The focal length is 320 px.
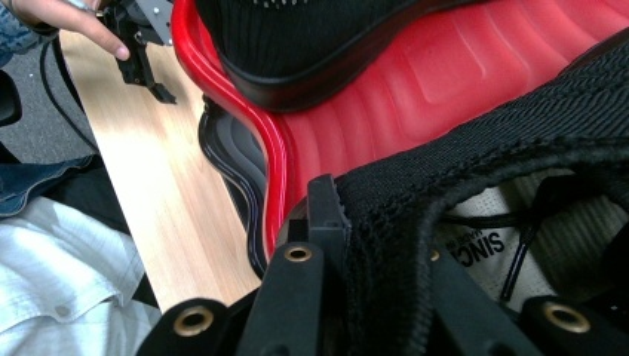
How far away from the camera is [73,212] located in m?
0.496

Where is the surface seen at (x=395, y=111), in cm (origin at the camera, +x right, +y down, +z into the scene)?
(5.3, -4.3, 21.1)

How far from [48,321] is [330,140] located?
42.4cm

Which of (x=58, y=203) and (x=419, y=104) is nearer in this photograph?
(x=419, y=104)

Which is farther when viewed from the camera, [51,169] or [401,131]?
[51,169]

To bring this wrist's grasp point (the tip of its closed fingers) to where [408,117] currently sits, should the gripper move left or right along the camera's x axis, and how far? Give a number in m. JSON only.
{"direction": "right", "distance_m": 0.052}

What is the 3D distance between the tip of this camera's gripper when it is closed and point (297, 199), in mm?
106

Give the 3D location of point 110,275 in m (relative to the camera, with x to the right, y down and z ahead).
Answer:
(-0.302, 0.145, 0.474)

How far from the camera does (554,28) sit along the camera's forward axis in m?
0.192

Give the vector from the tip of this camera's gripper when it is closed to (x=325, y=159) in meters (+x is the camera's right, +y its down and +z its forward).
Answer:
(-0.001, -0.019, 0.108)

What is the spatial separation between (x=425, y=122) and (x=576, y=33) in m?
0.099

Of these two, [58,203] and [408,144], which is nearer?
[408,144]

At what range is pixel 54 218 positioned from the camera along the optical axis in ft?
1.579

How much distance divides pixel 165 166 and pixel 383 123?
396 millimetres

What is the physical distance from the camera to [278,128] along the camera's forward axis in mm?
217

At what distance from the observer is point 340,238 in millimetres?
81

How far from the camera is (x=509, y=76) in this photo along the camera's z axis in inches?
7.68

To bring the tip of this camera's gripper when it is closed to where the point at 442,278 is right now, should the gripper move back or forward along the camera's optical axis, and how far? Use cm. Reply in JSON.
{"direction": "back", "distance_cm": 4.9}

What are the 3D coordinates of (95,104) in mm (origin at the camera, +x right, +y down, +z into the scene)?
(-335, -112, 492)

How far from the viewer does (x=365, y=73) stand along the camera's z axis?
213 mm

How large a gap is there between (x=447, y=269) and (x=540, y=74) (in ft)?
0.602

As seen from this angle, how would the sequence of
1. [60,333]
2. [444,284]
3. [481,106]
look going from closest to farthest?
1. [444,284]
2. [481,106]
3. [60,333]

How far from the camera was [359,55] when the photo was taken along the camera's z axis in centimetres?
18.5

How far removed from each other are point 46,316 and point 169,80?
36.7 cm

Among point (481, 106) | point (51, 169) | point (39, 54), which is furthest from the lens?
point (39, 54)

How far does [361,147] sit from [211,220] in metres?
0.348

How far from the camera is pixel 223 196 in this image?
0.508 m
